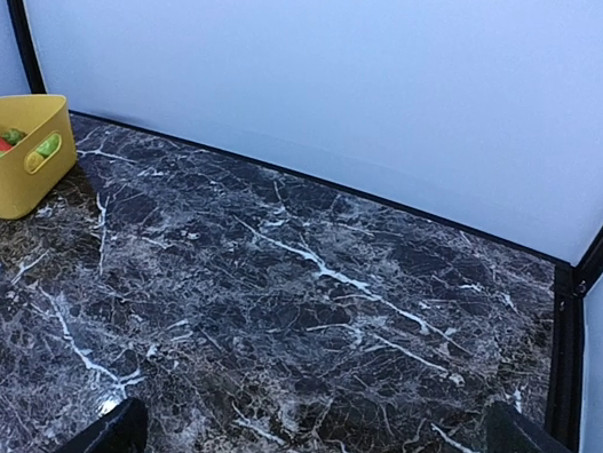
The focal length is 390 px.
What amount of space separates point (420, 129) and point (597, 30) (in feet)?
0.834

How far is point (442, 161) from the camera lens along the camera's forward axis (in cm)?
48.3

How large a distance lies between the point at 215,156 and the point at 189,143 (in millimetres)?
74

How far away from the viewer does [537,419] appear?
302 millimetres

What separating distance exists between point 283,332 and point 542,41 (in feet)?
1.369

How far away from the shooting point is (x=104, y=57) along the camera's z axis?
0.652 m

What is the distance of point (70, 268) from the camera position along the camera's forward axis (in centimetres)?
43.5

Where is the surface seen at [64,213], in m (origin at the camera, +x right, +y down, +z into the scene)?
(-0.351, -0.020, 0.510)

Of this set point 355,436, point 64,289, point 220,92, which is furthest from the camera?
point 220,92

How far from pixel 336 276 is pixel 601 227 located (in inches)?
14.18

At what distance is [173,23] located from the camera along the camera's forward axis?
21.23 inches

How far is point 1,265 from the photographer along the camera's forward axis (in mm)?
432

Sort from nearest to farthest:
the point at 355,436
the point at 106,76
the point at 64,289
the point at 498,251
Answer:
the point at 355,436, the point at 64,289, the point at 498,251, the point at 106,76

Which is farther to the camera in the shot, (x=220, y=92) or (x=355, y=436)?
(x=220, y=92)

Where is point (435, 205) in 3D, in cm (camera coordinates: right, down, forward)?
(18.6, -3.0, 52.4)

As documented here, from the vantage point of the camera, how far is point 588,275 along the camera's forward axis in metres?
0.434

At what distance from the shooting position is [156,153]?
61.9 cm

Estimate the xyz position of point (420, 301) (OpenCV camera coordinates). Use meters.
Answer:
(0.130, 0.082, 0.412)

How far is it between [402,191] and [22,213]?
1.864 ft

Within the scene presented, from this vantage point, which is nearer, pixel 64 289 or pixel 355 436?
pixel 355 436

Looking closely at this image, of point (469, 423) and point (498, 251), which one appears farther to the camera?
point (498, 251)

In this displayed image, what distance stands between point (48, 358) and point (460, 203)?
1.775ft

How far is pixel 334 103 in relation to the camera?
1.662 feet
